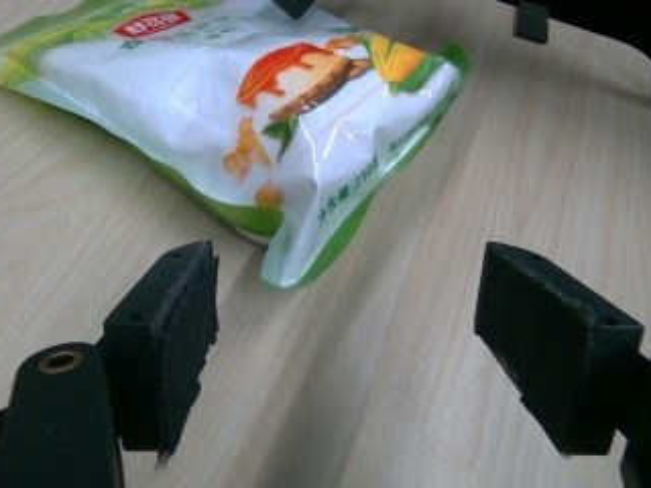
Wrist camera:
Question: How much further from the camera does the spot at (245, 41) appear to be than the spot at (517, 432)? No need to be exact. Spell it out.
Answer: three centimetres

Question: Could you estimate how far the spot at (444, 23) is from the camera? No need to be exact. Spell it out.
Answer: twenty-eight centimetres

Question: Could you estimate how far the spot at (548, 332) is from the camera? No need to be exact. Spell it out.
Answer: eight centimetres

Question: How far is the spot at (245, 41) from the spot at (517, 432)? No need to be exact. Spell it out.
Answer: seventeen centimetres

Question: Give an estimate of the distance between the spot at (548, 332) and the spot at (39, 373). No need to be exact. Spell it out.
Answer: eight centimetres

